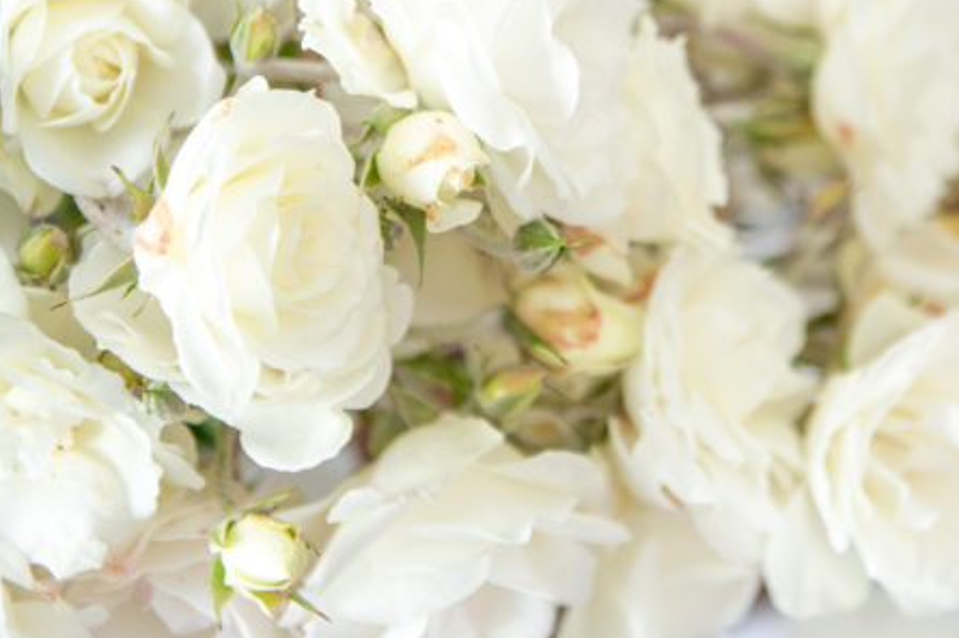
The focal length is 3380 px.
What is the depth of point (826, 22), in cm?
66.6
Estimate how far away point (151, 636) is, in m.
0.623
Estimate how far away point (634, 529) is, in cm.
64.5
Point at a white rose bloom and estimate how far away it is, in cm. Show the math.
Pixel: (272, 274)
Edges: (242, 89), (304, 464)
Size in the image = √((304 - 242)² + (464 - 89)²) = 380 px
Real size ≈ 6.5 cm
Depth = focal length × real size / size in the image = 3380 × 6.5 / 380 = 57.8 cm
